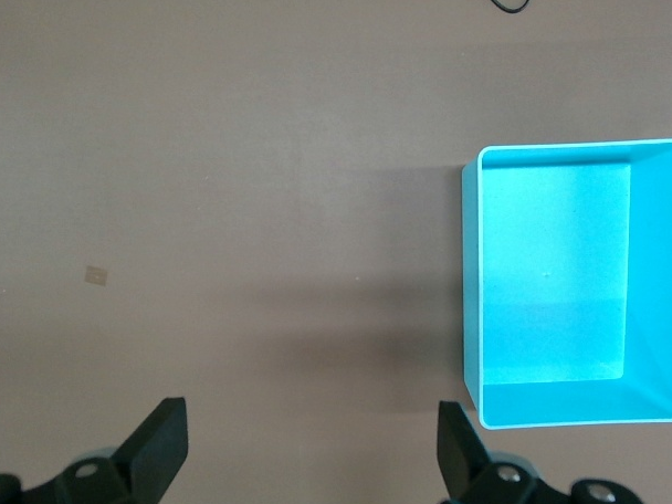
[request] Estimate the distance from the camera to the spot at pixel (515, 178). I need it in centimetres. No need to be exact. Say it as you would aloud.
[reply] fifty-five centimetres
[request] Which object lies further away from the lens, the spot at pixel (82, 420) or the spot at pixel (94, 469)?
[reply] the spot at pixel (82, 420)
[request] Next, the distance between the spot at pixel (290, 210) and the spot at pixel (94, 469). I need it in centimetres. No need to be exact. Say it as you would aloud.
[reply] forty-seven centimetres
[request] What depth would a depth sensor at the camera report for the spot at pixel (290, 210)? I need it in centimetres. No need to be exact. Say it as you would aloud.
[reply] fifty-seven centimetres
